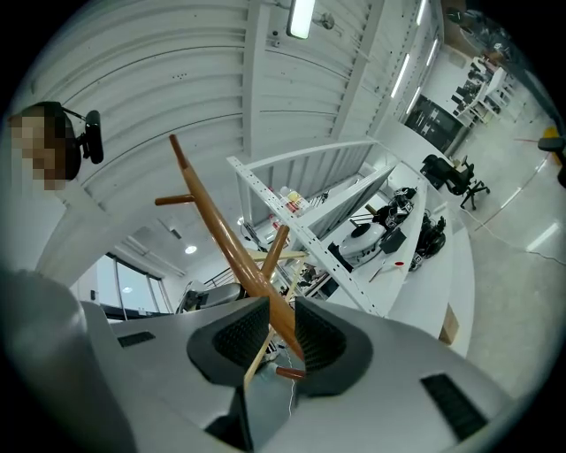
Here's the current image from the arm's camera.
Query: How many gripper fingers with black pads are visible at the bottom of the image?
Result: Two fingers.
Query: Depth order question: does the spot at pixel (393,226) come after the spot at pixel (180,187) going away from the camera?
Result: Nope.
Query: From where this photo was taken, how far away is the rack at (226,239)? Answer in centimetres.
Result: 18.4
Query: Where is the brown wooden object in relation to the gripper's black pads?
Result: The brown wooden object is between the gripper's black pads.
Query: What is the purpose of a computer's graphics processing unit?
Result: A graphics processing unit performs many calculations in parallel, chiefly to render images and video.
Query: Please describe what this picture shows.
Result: A wide-angle view from a gripper shows a brown wooden object with pegs near the black-padded jaws, inside a bright white workshop with metal shelving, stored equipment and an office chair.
